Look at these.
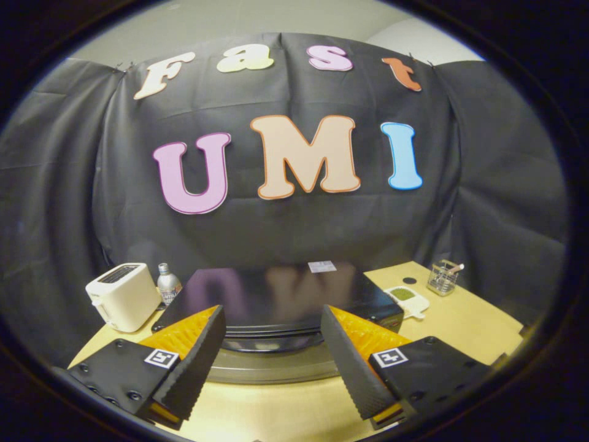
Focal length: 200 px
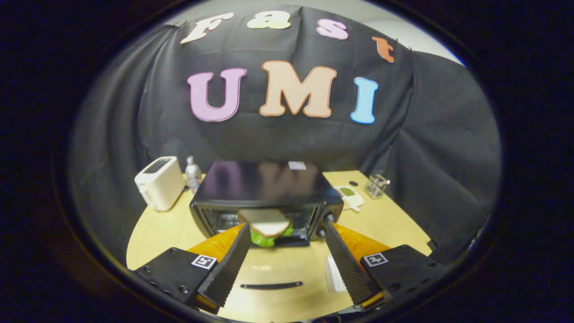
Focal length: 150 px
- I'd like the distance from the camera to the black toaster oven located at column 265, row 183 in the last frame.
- 0.336 meters
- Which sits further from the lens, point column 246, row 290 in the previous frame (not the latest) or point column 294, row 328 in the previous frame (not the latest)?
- Point column 246, row 290 in the previous frame (not the latest)
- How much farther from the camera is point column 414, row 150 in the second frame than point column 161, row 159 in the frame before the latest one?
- 0.149 meters
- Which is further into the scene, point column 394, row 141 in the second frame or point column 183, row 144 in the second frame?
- Point column 394, row 141 in the second frame
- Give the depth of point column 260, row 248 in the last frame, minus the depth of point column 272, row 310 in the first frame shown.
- 0.117 meters
